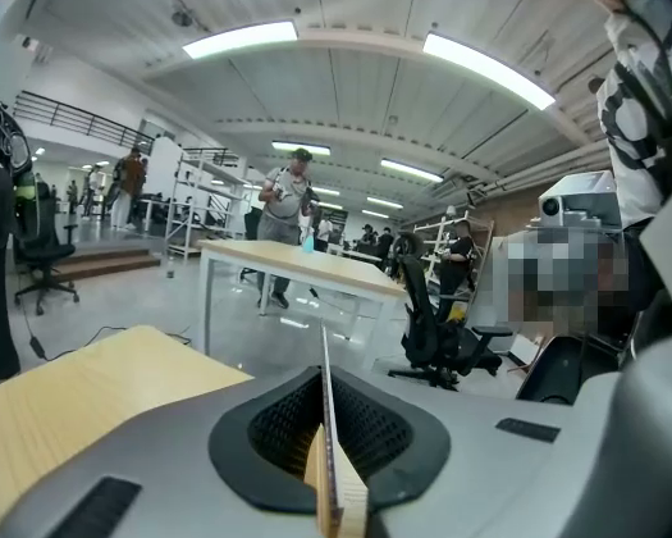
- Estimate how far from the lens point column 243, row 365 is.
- Approximately 1086 millimetres
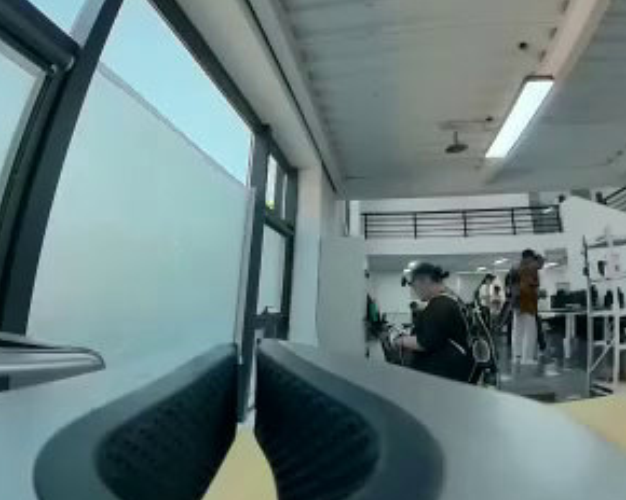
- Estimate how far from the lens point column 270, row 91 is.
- Approximately 1984 millimetres
